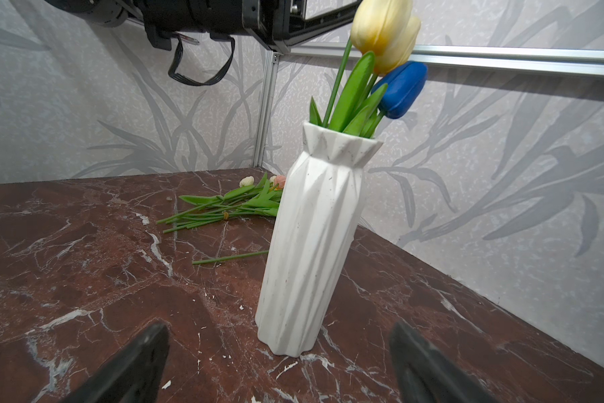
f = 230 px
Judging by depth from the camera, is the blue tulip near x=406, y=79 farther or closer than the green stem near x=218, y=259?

Closer

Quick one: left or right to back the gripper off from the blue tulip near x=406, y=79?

Left

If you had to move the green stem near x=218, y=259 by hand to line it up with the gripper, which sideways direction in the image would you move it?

Right

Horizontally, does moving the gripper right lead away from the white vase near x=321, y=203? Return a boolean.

False

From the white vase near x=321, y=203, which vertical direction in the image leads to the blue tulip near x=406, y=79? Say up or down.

Up

